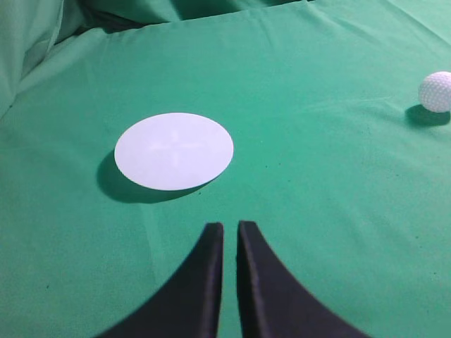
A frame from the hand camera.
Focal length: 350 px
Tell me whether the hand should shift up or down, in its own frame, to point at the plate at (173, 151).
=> Down
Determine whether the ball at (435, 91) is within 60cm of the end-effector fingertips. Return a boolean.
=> True
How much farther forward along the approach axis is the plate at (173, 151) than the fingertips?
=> Roughly 22.4cm
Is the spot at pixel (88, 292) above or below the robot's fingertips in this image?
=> Below
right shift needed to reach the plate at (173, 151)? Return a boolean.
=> False
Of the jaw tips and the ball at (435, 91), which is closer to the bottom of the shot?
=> The jaw tips
